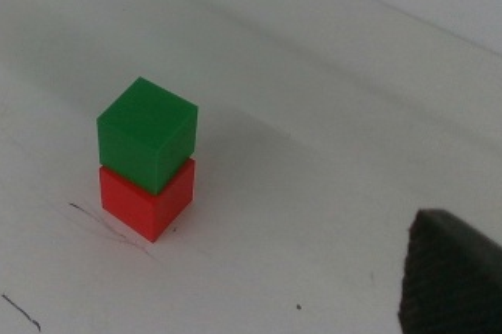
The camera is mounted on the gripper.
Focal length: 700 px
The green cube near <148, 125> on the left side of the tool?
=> yes
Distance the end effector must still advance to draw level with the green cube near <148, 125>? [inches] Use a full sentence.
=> Projected onto the approach axis, the distance from the fingertips to the green cube near <148, 125> comes to 12 in.
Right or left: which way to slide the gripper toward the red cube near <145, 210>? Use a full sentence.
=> With the gripper as reference, the red cube near <145, 210> sits to the left.
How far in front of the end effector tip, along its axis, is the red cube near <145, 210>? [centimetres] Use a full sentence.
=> Looking down the gripper's axis, the fingertips are behind the red cube near <145, 210> by 33 cm.
